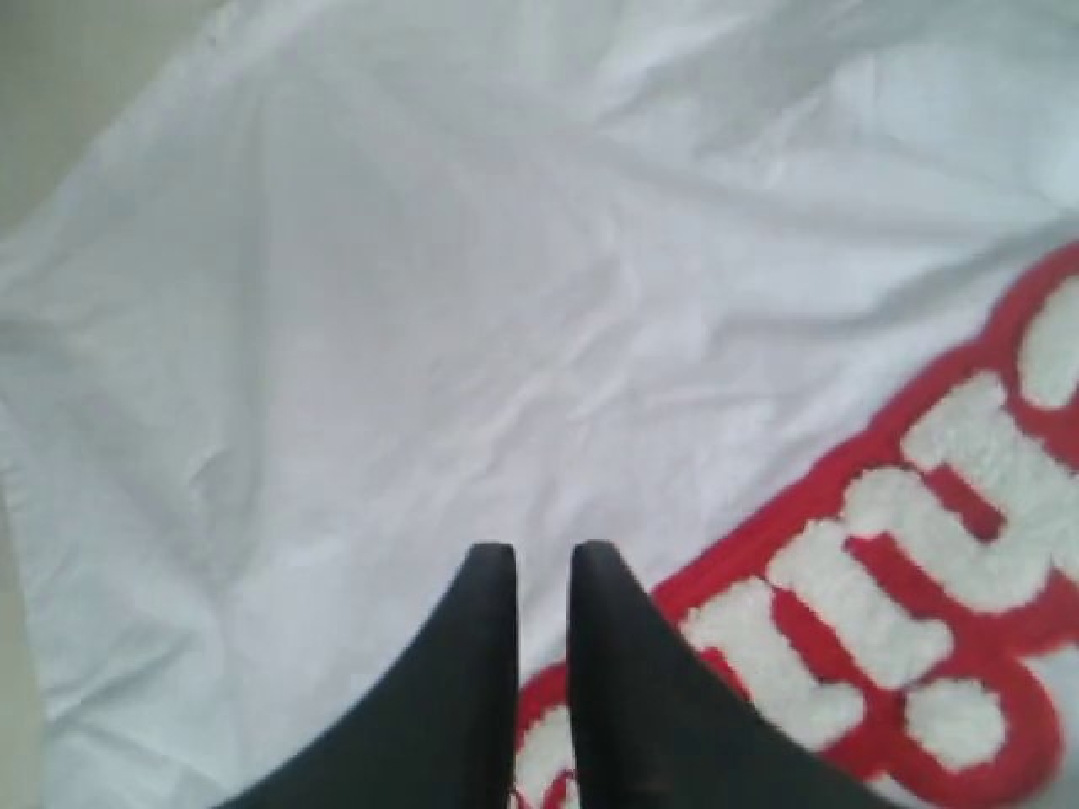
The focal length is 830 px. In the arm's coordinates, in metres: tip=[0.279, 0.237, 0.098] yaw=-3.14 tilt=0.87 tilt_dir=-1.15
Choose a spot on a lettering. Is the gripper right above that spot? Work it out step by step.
Lettering: at (912, 541)
Spot straight below the gripper: (718, 665)
Error right in the picture ≈ 0.049 m
Error up in the picture ≈ 0.027 m
Picture right, in the arm's axes = (cos(yaw), sin(yaw)) = (cos(-3.14), sin(-3.14)) = (-1.000, -0.002)
Picture up, in the arm's axes = (-sin(yaw), cos(yaw)) = (0.002, -1.000)
Move = error right × picture right + error up × picture up = 0.049 × (-1.000, -0.002) + 0.027 × (0.002, -1.000) = (-0.049, -0.027) m
New position = tip + move = (0.279, 0.237) + (-0.049, -0.027) = (0.230, 0.210) m
Distance to move = √((-0.049)² + (-0.027)²) = 0.056 m
Lined up (within 0.02 m)? 0.056 ≥ 0.02, so no
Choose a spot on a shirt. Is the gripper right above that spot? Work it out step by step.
Shirt: at (422, 253)
Spot straight below the gripper: (718, 665)
Error right in the picture ≈ -0.101 m
Error up in the picture ≈ 0.148 m
Picture right, in the arm's axes = (cos(yaw), sin(yaw)) = (cos(-3.14), sin(-3.14)) = (-1.000, -0.002)
Picture up, in the arm's axes = (-sin(yaw), cos(yaw)) = (0.002, -1.000)
Move = error right × picture right + error up × picture up = -0.101 × (-1.000, -0.002) + 0.148 × (0.002, -1.000) = (0.101, -0.148) m
New position = tip + move = (0.279, 0.237) + (0.101, -0.148) = (0.380, 0.089) m
Distance to move = √(0.101² + (-0.148)²) = 0.179 m
Lined up (within 0.02 m)? 0.179 ≥ 0.02, so no
